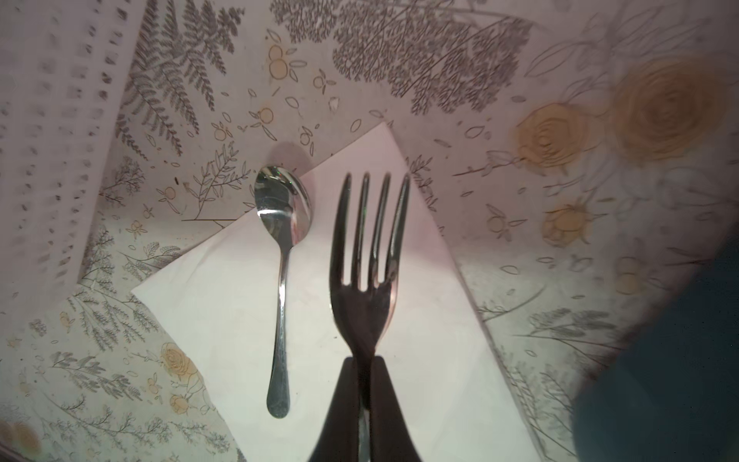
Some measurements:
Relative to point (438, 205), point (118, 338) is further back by 3 inches.
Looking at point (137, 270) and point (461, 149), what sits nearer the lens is point (461, 149).
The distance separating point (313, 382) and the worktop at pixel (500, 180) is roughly 6 inches.
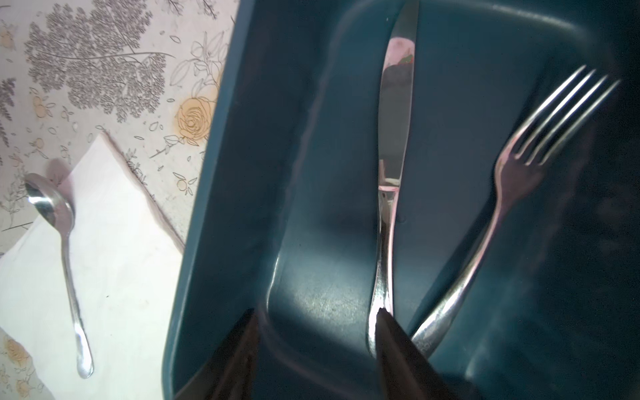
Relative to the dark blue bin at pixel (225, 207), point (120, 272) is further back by 3 inches.
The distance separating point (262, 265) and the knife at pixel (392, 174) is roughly 4 inches.
